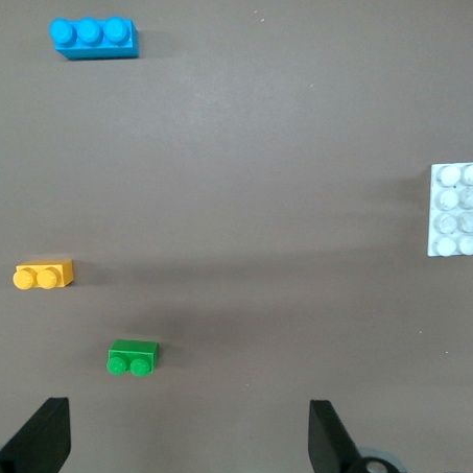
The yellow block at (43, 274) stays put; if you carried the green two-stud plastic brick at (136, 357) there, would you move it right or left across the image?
left
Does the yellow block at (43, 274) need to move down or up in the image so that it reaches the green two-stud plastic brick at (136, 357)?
down
